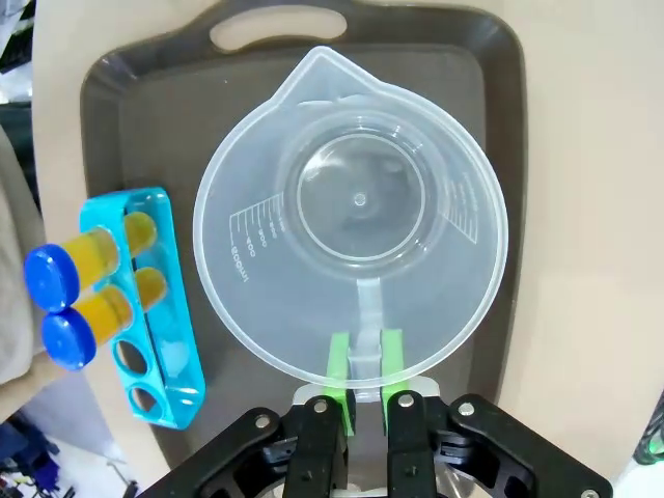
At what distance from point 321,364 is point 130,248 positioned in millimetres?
157

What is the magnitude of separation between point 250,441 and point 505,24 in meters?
0.228

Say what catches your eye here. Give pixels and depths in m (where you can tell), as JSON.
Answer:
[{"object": "blue rack", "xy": [146, 305], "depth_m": 0.227}, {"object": "beaker", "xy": [358, 208]}]

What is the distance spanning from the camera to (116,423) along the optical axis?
33.5cm

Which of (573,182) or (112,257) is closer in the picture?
(112,257)

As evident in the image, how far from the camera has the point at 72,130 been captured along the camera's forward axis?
0.795 ft

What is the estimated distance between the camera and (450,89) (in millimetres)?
208

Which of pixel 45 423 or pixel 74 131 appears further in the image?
pixel 45 423

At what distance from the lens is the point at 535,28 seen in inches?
7.48

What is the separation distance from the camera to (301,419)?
100 mm

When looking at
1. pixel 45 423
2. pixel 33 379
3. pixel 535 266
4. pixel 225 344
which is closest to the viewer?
pixel 535 266

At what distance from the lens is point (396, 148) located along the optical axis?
0.193m

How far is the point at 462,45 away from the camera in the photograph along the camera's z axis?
0.193 metres

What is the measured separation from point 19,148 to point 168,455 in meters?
0.374

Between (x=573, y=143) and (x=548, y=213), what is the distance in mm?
52

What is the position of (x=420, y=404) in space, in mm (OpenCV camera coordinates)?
(25, 43, 100)

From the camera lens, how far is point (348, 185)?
0.681 ft

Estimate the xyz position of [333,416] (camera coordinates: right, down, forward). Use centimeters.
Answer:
(0.0, 4.6, 10.0)
